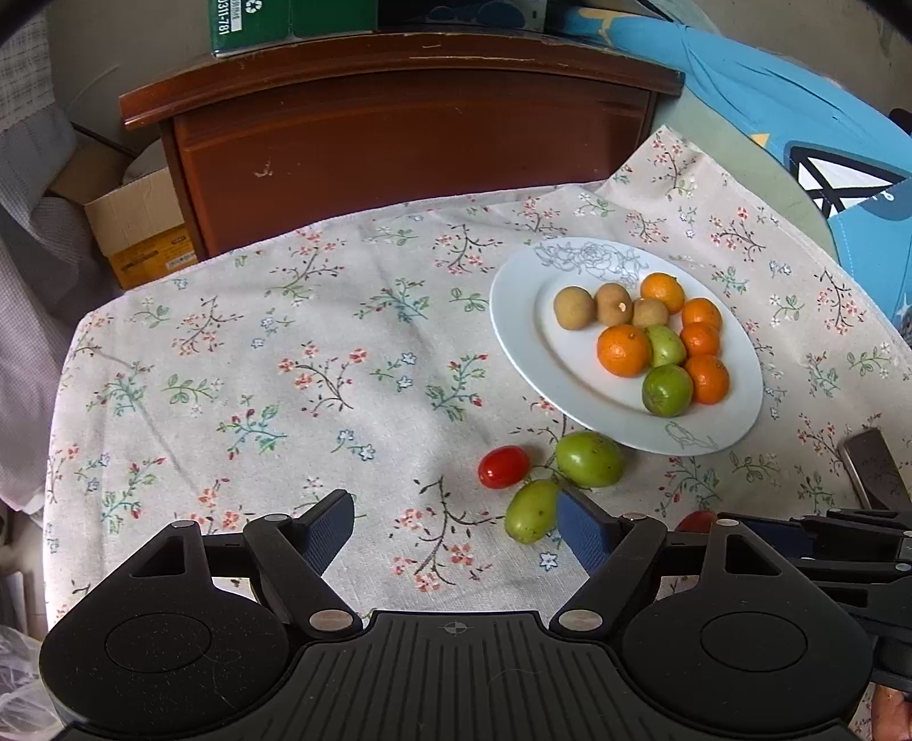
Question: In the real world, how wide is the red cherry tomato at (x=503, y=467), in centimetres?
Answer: around 2.7 centimetres

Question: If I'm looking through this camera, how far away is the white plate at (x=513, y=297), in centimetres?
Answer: around 27.2 centimetres

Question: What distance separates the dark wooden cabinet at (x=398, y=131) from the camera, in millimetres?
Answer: around 285 millimetres

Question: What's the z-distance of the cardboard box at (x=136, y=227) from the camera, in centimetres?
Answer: around 33.4 centimetres

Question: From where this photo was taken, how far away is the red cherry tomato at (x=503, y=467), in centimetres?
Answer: around 19.6 centimetres

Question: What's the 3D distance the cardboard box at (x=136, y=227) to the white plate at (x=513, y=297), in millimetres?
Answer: around 402 millimetres

